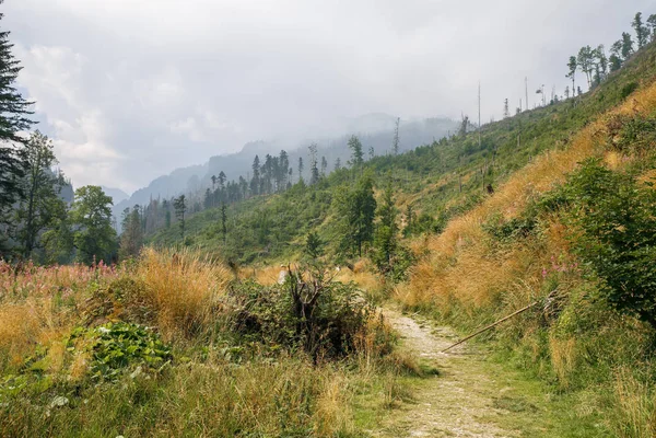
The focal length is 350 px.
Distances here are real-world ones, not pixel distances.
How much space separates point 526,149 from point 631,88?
610 inches

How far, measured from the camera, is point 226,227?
76.4 meters

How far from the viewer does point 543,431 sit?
9.77 feet

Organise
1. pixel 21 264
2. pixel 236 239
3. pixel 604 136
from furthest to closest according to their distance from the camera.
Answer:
1. pixel 236 239
2. pixel 604 136
3. pixel 21 264

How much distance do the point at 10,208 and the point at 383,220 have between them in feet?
93.4

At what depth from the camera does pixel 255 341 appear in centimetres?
449

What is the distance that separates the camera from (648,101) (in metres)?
9.51

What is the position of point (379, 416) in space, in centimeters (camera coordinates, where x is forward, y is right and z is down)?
(321, 48, 183)

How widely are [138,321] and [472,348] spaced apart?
515 cm

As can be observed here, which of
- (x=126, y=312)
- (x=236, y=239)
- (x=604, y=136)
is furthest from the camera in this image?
(x=236, y=239)

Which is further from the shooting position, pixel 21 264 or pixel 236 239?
pixel 236 239

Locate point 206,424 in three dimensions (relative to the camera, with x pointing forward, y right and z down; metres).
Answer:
(2.57, -0.91, 1.53)

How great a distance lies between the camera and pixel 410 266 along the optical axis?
37.3 ft

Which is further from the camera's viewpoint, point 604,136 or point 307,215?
point 307,215

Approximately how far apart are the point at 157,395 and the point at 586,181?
4903mm

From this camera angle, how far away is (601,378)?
3.51 m

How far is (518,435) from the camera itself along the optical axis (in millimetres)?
2934

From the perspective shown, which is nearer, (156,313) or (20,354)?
(20,354)

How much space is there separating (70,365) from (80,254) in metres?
42.5

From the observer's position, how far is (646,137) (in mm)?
7395

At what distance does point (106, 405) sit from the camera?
2.55 metres

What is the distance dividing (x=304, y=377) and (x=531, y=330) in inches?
144

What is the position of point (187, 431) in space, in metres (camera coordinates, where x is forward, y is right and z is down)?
(2.41, -0.98, 1.48)
